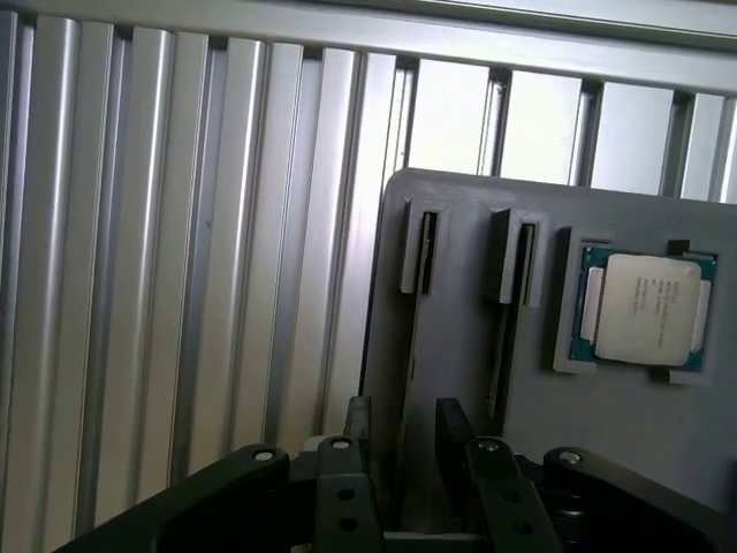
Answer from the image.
How far away from the viewer does the processor chip sit (cm)? Write "missing" for anything that's not in the picture.

~17.5cm

Now find how far the grey holder seen at (610, 432) is from the spot at (290, 204). Give it in cm. Write "missing" for anything that's not in the picture.

~16.8cm

Tell me the distance from the viewpoint to the spot at (610, 349). Give it in cm.

~17.6cm

Camera distance of the spot at (128, 112) (cm)?

~19.2cm

